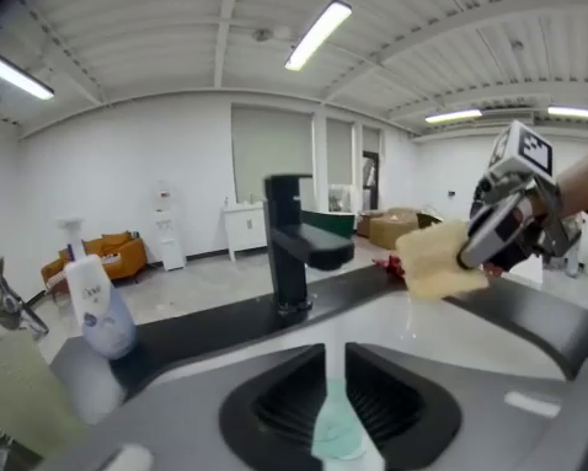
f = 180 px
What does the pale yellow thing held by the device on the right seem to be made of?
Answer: It seems to be made of a soft, sponge-like or cloth-like material.
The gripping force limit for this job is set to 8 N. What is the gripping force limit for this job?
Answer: The gripping force limit is 8 N.
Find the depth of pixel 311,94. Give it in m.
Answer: 2.99 meters
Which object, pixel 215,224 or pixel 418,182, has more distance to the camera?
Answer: pixel 418,182
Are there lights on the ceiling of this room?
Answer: Yes, several long bright lights are mounted on the ceiling.
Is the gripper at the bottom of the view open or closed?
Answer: It's hard to be sure, because the gripper's fingers can't be made out clearly enough at the bottom of the view.
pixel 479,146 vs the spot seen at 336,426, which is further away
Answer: pixel 479,146
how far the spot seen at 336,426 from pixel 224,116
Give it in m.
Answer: 3.66 meters
